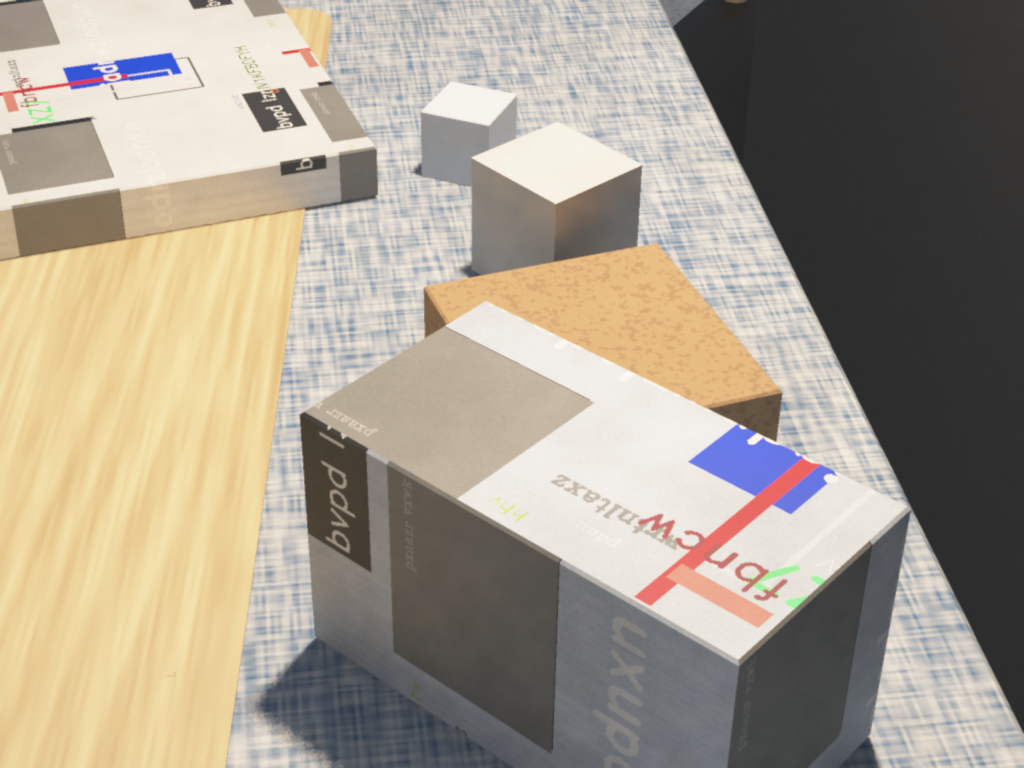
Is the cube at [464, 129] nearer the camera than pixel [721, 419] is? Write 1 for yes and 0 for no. 0
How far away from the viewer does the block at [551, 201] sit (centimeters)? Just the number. 57.6
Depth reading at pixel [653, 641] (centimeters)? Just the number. 38.0
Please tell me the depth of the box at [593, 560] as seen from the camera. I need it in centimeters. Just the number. 38.9
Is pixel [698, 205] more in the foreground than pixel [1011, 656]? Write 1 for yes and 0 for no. 1
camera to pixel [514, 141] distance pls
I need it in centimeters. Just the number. 60.9
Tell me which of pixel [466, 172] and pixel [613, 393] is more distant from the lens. pixel [466, 172]
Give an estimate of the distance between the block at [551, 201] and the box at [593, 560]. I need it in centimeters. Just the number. 21.0
